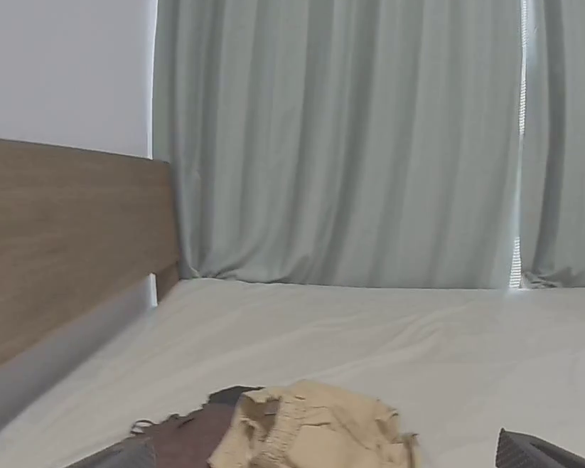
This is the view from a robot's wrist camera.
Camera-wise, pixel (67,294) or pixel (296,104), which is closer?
I'd say pixel (67,294).
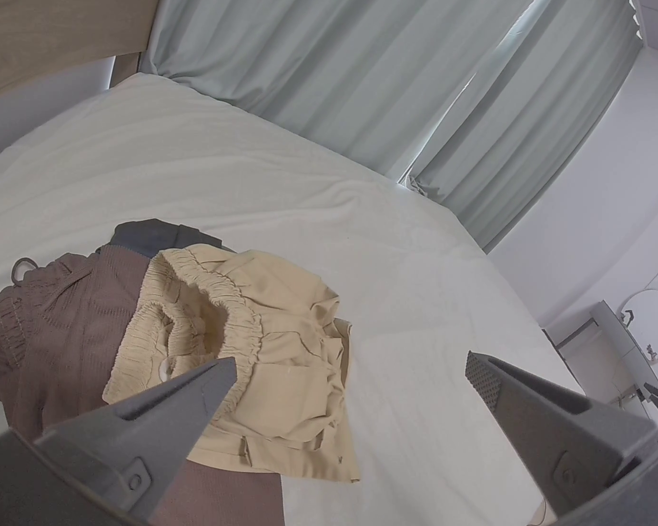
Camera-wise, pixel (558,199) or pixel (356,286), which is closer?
I'd say pixel (356,286).
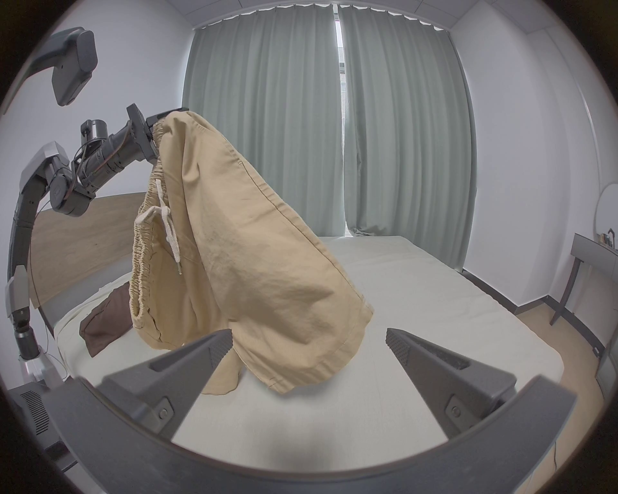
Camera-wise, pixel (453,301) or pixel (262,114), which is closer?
I'd say pixel (453,301).
